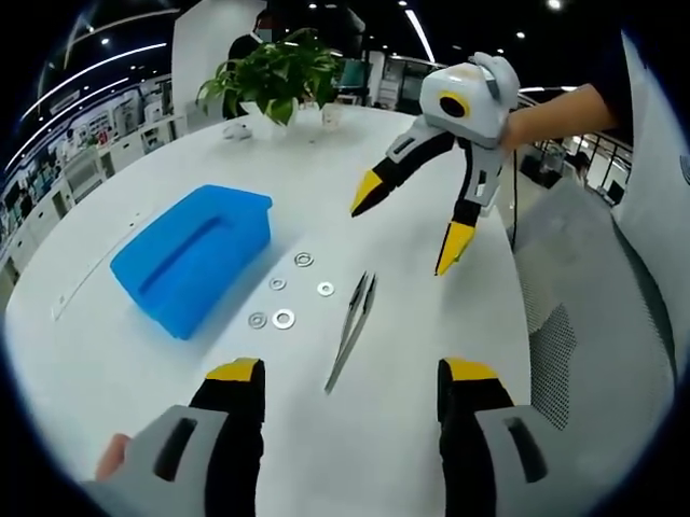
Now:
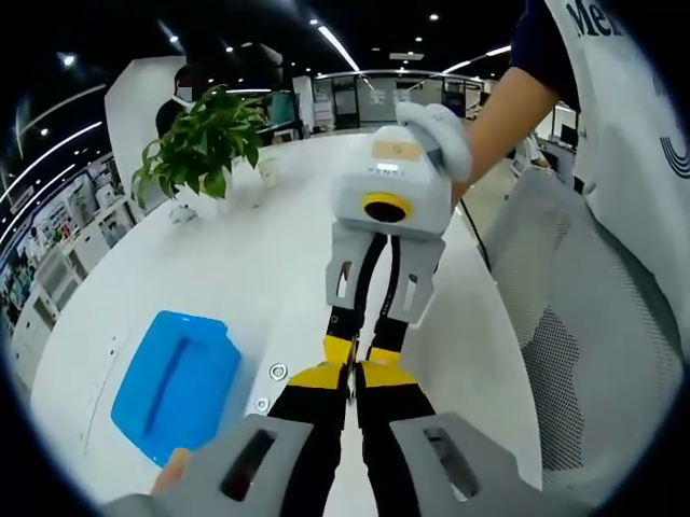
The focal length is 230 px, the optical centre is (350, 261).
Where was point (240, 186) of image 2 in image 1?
[298, 126]
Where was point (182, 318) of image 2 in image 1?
[225, 191]
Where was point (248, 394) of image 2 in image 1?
[265, 275]
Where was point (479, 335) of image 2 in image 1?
[493, 292]
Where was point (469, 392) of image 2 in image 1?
[476, 335]
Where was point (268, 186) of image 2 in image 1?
[327, 131]
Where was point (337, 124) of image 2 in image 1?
[399, 106]
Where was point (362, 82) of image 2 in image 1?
hidden
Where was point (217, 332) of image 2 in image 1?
[259, 206]
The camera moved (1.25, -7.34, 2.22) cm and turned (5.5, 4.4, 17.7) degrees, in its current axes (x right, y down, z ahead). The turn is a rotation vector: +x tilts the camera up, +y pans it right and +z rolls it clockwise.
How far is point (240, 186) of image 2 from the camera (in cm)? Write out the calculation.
In image 1: (298, 126)
Lens distortion: too large to triangulate
Depth by eye ~ 73.2 cm
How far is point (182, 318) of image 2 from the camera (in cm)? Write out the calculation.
In image 1: (225, 191)
Lens distortion: too large to triangulate
Depth by eye ~ 20.6 cm
